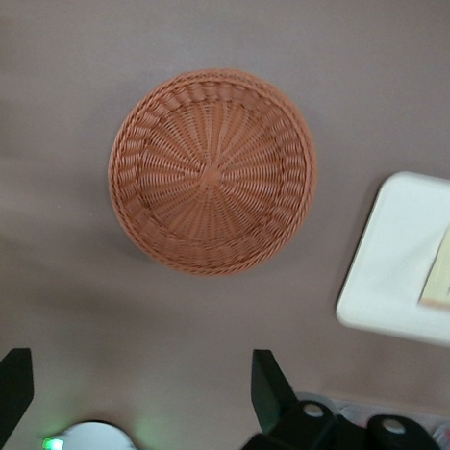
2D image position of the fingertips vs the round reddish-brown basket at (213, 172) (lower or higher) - lower
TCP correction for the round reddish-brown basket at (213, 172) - right 7.7 cm and up 7.9 cm
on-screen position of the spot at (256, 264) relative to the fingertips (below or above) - above
